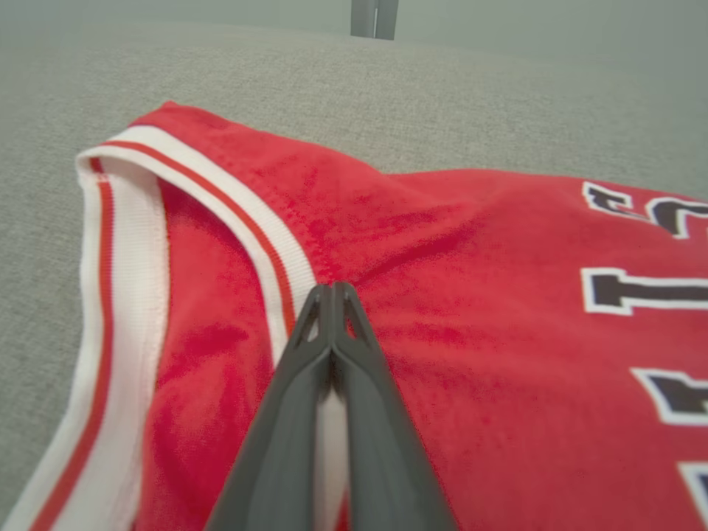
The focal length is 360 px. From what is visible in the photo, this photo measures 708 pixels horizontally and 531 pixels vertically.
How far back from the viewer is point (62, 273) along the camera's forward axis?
0.124m

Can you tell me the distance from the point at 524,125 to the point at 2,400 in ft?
0.824

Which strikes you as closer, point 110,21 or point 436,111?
point 436,111

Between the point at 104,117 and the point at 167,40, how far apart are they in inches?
4.82

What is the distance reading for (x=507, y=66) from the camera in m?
0.249

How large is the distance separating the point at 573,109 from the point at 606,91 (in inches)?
1.65

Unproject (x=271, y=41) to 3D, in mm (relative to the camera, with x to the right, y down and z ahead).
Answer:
(-62, -171, 268)

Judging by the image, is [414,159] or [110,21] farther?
[110,21]

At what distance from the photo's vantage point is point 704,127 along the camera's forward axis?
0.216 m

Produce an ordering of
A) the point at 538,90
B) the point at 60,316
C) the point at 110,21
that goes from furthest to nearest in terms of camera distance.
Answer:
1. the point at 110,21
2. the point at 538,90
3. the point at 60,316

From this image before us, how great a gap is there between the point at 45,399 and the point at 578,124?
26.6cm

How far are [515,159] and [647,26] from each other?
0.490 meters

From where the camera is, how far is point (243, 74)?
22.6 cm

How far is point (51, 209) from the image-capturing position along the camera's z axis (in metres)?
0.143

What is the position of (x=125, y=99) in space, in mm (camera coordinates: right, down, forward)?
(-136, -99, 201)

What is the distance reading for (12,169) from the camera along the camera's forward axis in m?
0.157

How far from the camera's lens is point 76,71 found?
0.747ft

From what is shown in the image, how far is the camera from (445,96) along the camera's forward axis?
21.6 centimetres

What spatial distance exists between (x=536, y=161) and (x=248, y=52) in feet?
0.674

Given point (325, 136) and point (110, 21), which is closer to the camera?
point (325, 136)

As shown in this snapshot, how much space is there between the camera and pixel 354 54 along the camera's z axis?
254 millimetres

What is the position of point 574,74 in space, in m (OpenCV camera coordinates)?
(0.145, -0.126, 0.248)

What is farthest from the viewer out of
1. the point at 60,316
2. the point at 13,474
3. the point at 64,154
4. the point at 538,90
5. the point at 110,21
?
the point at 110,21
